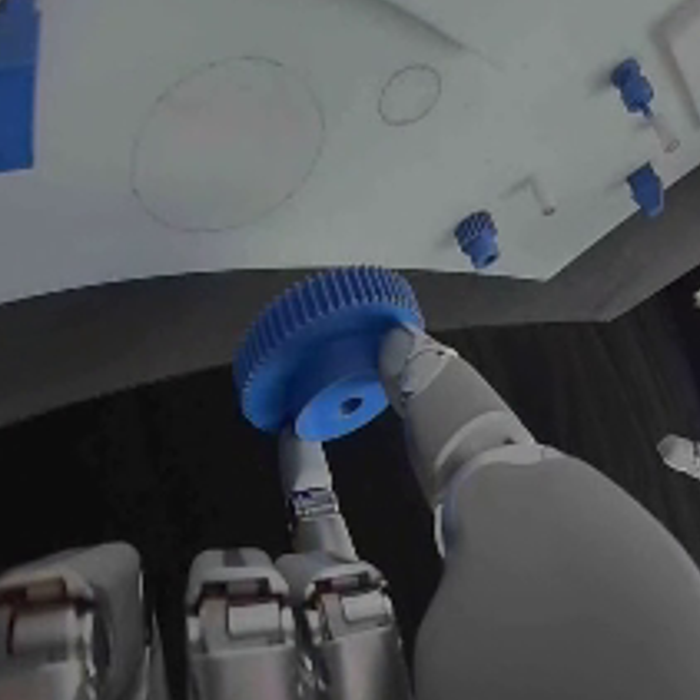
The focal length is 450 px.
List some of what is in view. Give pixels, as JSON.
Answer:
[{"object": "blue gear", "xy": [326, 350]}]

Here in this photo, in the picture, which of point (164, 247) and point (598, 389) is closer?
point (164, 247)

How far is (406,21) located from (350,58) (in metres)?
0.018

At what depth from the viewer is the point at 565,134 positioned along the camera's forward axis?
7.82 inches

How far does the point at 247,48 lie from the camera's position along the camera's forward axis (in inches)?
4.52

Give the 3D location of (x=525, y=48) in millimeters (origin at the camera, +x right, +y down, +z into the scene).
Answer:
(57, -89, 143)

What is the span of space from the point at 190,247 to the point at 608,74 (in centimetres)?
17.9

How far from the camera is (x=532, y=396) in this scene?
92.5 centimetres

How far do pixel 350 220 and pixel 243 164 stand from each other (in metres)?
0.063

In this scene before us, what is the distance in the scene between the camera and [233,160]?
0.479 ft

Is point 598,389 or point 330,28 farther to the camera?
point 598,389

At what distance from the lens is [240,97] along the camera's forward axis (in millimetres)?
127

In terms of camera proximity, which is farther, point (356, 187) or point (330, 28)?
point (356, 187)

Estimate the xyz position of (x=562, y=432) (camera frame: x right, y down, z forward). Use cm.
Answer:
(49.0, 13.9, 95.1)

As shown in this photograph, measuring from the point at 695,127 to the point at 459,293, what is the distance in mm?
190

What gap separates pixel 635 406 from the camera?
1335 millimetres

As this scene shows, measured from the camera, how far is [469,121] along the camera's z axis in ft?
0.564

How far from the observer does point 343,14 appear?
0.117 meters
